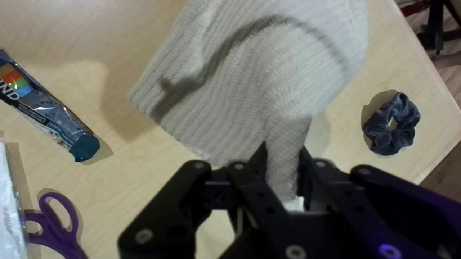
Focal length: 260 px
Which way the KIND wrapper moves to reach the towel seen at (258, 58), left or right in the image: right.
To place the towel seen at (258, 58) at the dark scrunchie, the robot would have to move it horizontally to the right in the image.
In image terms, the vertical direction the dark scrunchie must move to reach the KIND wrapper is up.
the on-screen vertical direction for getting the dark scrunchie to the towel seen at (258, 58) is up
the depth move for the KIND wrapper to reach the towel seen at (258, 58), relative to the camera, is closer
